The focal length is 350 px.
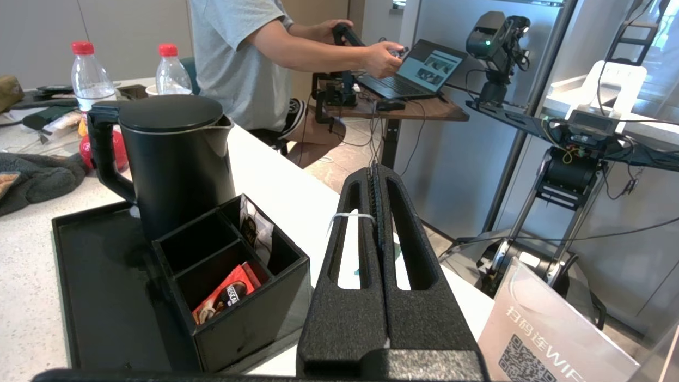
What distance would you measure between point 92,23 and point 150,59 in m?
0.30

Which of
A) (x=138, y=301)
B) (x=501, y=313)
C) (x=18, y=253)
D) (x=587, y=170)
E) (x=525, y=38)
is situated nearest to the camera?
(x=501, y=313)

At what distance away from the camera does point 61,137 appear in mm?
768

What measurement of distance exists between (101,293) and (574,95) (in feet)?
5.28

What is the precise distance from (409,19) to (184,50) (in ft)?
4.40

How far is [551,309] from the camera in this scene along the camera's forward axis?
0.24 meters

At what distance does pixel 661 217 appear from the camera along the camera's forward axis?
1.09m

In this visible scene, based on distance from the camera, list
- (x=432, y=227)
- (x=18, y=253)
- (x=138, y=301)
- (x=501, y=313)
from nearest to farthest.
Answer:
(x=501, y=313) < (x=138, y=301) < (x=18, y=253) < (x=432, y=227)

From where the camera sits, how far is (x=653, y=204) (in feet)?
3.58

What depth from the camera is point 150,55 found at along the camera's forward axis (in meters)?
2.02

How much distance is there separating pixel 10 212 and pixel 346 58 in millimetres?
840

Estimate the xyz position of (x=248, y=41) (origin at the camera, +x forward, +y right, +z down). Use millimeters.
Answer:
(1075, -278, -455)

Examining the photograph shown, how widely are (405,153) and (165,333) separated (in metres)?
1.63

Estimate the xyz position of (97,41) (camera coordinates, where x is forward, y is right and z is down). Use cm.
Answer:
(182.8, -125.6, -77.8)

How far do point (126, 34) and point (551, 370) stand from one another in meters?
2.32

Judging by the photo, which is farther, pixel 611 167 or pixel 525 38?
pixel 525 38

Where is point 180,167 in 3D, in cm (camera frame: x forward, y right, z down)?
(42.0, -18.9, -2.9)

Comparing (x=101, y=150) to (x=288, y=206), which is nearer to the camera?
(x=101, y=150)

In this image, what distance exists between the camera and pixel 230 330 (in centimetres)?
31.9

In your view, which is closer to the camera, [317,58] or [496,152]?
[317,58]

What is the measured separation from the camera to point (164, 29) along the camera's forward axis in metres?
2.01

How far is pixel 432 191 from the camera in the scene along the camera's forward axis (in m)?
1.81

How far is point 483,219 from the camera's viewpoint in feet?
5.30
